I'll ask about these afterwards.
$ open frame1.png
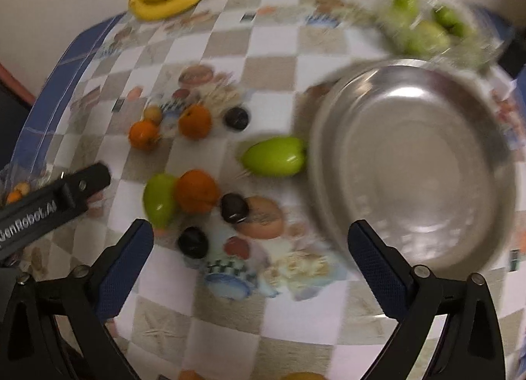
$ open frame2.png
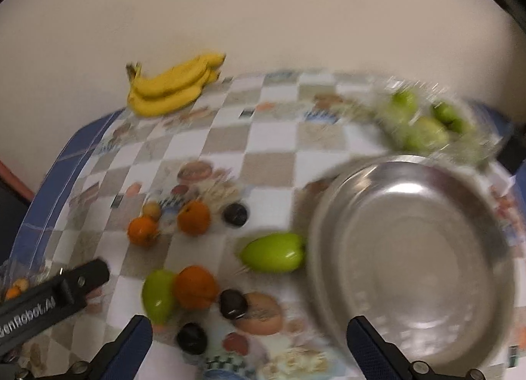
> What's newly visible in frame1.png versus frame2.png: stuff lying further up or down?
down
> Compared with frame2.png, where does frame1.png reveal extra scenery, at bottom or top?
bottom
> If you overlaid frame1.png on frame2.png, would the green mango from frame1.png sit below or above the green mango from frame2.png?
above
